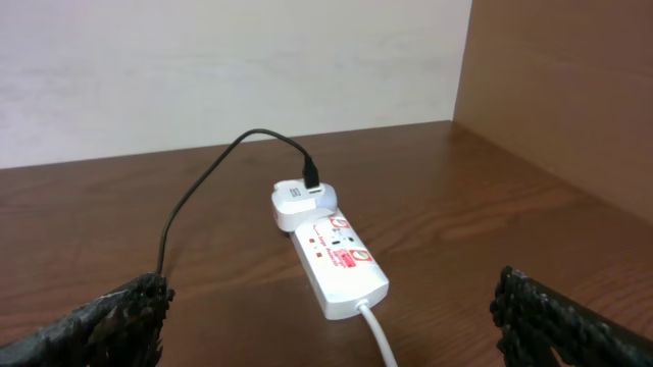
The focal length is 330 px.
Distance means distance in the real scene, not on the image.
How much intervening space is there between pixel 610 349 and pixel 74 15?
0.607 meters

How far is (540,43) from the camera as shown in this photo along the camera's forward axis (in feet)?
1.672

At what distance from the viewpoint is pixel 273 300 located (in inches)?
11.84

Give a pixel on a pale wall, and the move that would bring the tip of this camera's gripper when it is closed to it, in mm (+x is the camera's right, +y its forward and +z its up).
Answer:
(225, 71), offset (-161, 449, 216)

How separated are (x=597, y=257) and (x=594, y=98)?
0.230 meters

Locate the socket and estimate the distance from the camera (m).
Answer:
[332, 256], 0.315 m

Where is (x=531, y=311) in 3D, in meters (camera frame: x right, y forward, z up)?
(0.051, 0.081, -0.032)

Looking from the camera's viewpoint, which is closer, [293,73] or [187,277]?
[187,277]

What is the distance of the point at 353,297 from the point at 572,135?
0.435 m

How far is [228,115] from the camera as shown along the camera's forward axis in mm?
579

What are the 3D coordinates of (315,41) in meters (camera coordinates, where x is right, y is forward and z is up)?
(-0.013, 0.569, 0.242)

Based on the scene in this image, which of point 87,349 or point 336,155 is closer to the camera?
point 87,349

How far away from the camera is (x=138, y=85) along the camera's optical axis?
0.510 meters

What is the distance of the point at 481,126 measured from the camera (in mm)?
655

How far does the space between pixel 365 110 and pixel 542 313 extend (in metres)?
0.613

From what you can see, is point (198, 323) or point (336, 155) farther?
point (336, 155)

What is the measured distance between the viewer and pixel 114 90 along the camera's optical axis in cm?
50.3

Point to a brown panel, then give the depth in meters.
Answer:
[561, 93], 0.490 meters

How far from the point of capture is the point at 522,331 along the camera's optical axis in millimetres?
84

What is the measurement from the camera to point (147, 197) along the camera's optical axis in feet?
1.470
